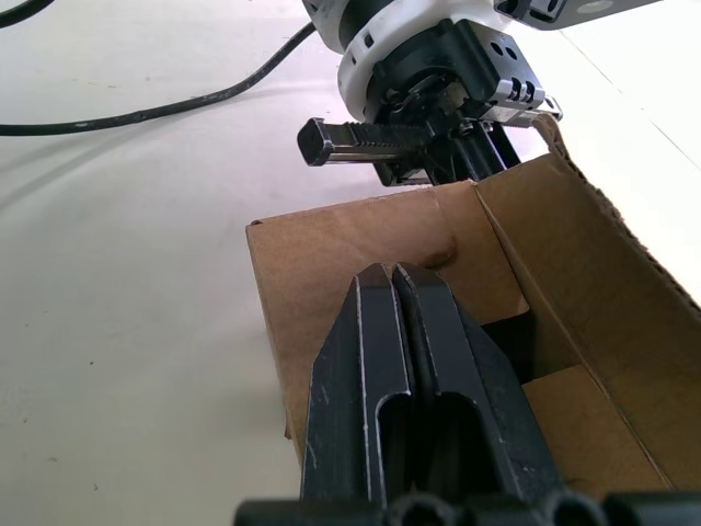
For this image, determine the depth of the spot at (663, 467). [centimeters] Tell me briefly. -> Estimated at 7.5 cm.
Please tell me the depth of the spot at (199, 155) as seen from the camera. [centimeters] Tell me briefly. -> Estimated at 19.4 cm.
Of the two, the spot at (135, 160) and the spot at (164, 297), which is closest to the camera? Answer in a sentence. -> I'd say the spot at (164, 297).
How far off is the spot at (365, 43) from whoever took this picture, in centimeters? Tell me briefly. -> Roughly 14.4 cm.
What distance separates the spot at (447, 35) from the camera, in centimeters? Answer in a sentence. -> The spot at (447, 35) sits about 13.6 cm away.
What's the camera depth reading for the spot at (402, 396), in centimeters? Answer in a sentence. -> Its depth is about 6.1 cm.
